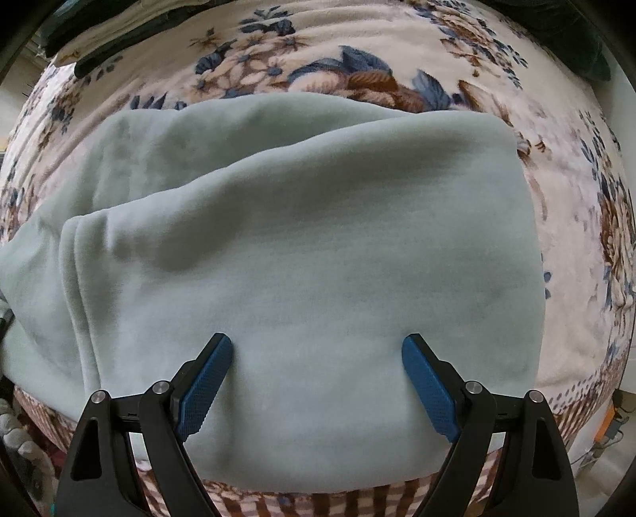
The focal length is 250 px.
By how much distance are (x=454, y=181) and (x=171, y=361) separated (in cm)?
17.1

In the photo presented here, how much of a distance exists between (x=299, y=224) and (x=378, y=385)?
0.079 m

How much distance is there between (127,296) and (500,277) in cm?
20.3

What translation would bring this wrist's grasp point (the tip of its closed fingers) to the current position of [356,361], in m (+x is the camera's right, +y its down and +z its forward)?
(0.016, 0.002, -0.030)

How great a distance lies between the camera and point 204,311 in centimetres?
10.7

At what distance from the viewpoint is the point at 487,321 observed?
0.096 m

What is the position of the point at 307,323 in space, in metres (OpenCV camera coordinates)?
(-0.004, 0.023, 0.104)

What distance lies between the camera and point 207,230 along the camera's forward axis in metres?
0.107

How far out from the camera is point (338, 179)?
0.104 metres

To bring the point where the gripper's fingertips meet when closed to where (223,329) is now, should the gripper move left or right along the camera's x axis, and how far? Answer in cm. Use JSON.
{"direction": "left", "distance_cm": 4.4}

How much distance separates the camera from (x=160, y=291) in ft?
0.362

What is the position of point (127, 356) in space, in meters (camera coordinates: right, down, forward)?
(-0.112, 0.051, 0.106)

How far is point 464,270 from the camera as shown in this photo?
0.326 ft

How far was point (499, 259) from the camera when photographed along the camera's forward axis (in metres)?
0.097

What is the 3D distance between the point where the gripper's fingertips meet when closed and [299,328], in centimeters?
2.9

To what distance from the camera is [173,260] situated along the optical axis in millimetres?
110

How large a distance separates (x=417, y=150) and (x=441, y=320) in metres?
0.081

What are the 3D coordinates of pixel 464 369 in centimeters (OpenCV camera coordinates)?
(7.0, 4.7, 9.3)

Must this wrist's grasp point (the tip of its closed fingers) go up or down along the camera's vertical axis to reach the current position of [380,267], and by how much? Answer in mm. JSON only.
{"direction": "up", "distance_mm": 38}

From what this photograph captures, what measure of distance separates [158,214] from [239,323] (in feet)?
0.222

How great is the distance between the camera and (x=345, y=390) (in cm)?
9.6
